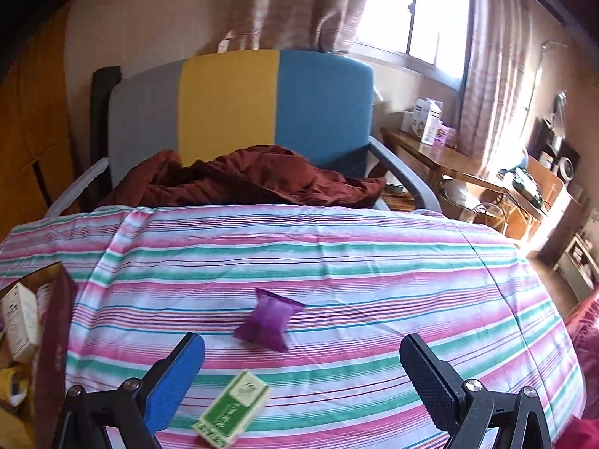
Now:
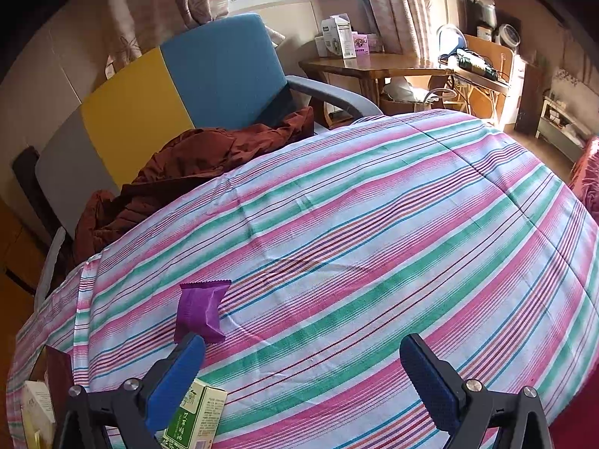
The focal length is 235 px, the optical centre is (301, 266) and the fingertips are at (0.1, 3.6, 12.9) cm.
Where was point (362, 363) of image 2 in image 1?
[389, 404]
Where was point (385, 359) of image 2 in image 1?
[406, 405]
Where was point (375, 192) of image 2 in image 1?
[426, 281]
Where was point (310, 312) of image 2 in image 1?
[361, 355]
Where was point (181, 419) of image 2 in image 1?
[228, 408]
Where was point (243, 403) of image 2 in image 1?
[285, 410]
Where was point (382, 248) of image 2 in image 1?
[421, 326]
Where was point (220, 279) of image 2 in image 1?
[292, 299]
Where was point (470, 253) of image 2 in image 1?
[477, 351]
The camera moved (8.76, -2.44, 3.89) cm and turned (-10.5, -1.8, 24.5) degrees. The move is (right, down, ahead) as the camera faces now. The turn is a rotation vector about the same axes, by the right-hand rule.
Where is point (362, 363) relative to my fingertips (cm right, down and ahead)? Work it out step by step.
In image 1: (389, 404)
Lens distortion: too large to triangulate
Depth by eye ~ 16.9 cm
Right of the camera ~ 4.8 cm
Down from the camera ~ 7.6 cm
Offset = (right, down, depth) - fingertips = (4.8, 7.6, 16.9) - (0.1, 3.6, 12.9) = (4.7, 4.0, 4.0) cm
If I closed now, would that point be between the fingertips? no
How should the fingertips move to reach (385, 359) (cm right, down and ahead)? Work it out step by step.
In image 1: (406, 405)
Lens distortion: too large to triangulate
Depth by eye ~ 16.6 cm
Right of the camera ~ 6.6 cm
Down from the camera ~ 7.3 cm
Offset = (right, down, depth) - fingertips = (6.6, 7.3, 16.6) - (0.1, 3.6, 12.9) = (6.5, 3.7, 3.7) cm
If I closed now, would that point be between the fingertips? no
